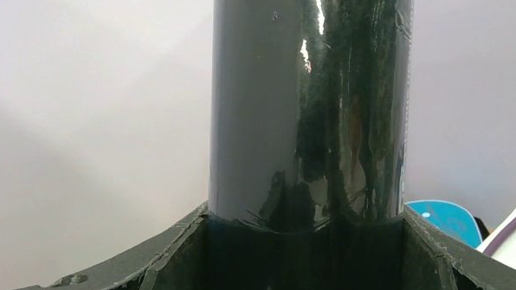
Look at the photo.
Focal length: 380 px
Relative to the jaws, the side-to-side position of the long black tube @ (313,35) is 0.3 centimeters right.
